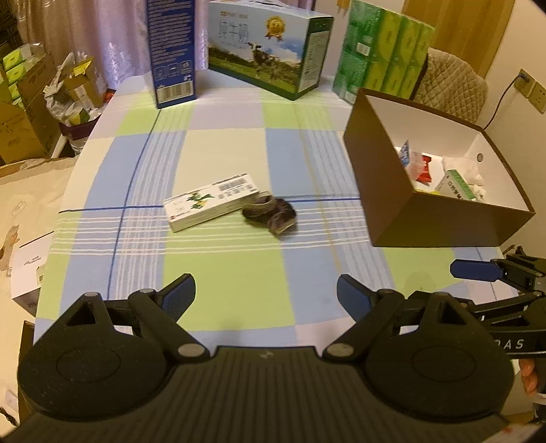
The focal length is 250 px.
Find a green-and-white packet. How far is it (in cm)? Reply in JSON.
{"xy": [456, 186], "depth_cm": 37.0}
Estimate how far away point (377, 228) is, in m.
0.325
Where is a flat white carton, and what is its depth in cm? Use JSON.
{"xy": [211, 202], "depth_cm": 32.1}
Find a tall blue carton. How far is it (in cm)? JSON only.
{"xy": [172, 51], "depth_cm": 38.3}
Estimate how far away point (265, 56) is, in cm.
48.5
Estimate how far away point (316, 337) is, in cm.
26.2
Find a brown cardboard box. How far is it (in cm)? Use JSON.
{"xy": [433, 222], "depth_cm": 28.5}
